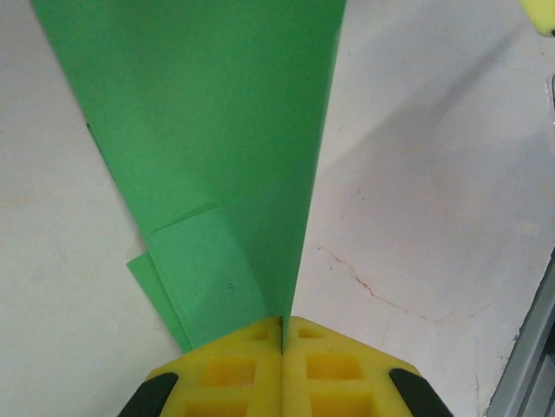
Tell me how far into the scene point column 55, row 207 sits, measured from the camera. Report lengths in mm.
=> Approx. 93 mm
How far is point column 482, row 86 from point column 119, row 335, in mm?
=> Approx. 240 mm
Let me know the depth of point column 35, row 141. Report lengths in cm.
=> Approx. 9.2 cm
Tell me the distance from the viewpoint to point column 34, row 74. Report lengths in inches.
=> Approx. 3.6 in
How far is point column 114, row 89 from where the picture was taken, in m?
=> Approx. 0.103 m
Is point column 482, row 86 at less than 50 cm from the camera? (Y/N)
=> Y
